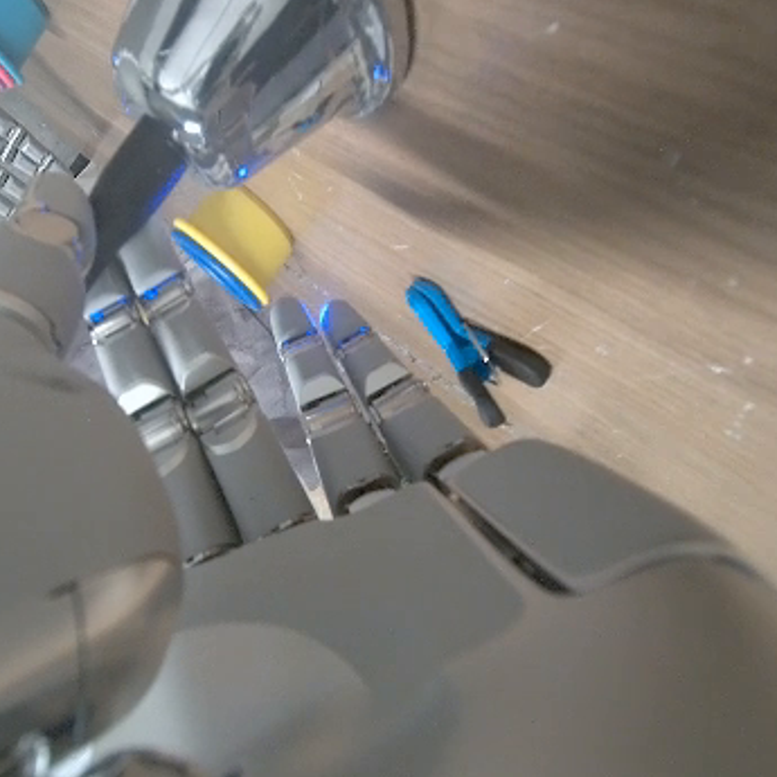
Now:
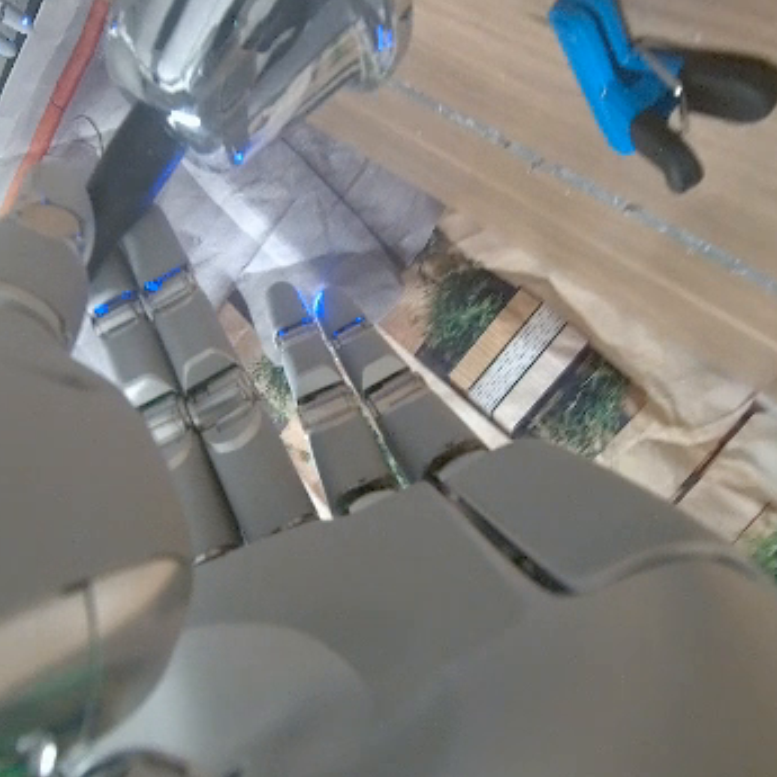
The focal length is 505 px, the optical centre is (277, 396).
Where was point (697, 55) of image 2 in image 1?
[497, 337]
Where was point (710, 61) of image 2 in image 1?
[504, 344]
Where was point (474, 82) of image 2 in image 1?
[382, 314]
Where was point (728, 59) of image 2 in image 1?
[514, 345]
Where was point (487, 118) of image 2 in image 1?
[396, 339]
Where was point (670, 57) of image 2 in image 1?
[482, 335]
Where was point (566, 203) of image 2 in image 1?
[466, 410]
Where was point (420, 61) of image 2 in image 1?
[345, 292]
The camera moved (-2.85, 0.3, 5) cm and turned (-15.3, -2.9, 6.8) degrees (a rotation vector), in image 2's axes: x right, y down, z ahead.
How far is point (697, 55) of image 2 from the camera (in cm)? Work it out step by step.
In image 1: (497, 337)
Lens distortion: small, but non-square pixels can throw off triangulation
Estimated depth ~ 16.2 cm
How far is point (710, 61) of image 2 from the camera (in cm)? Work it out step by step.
In image 1: (504, 344)
Lens distortion: small, but non-square pixels can throw off triangulation
Estimated depth ~ 15.8 cm
